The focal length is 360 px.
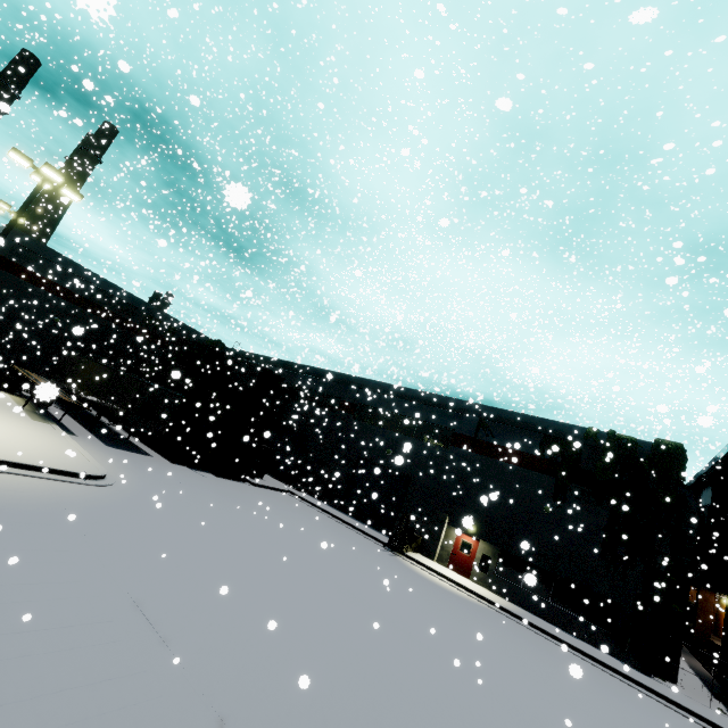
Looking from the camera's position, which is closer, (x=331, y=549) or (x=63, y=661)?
(x=63, y=661)

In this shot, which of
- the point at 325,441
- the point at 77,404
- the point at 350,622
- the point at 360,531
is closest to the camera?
the point at 350,622

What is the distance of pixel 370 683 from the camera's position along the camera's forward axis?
8.01 metres

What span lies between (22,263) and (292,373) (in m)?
24.3

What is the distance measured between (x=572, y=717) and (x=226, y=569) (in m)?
10.7

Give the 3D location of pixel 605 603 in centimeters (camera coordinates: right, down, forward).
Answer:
(1243, 1231, 1872)

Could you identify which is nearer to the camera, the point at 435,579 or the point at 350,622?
the point at 350,622

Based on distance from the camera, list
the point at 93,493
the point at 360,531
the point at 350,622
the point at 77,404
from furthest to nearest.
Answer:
the point at 360,531 > the point at 77,404 > the point at 93,493 > the point at 350,622

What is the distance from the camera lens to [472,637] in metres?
13.4

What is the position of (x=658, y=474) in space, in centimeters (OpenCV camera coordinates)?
(1570, 592, 1944)

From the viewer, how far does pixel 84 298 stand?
33969 millimetres

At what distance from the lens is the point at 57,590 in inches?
272

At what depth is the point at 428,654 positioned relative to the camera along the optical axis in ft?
34.6

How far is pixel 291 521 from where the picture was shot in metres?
20.0

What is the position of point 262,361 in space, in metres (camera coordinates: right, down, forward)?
(-11.46, -0.32, 40.97)

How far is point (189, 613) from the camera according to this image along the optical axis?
25.8 ft

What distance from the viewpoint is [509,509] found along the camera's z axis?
74.2 ft

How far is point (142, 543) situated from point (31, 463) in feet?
17.5

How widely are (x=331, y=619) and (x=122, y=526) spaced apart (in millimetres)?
6747

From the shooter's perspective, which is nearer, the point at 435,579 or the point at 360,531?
the point at 435,579

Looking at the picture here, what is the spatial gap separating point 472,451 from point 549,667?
12792 millimetres

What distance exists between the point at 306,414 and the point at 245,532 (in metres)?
19.8

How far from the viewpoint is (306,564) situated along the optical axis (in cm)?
1398
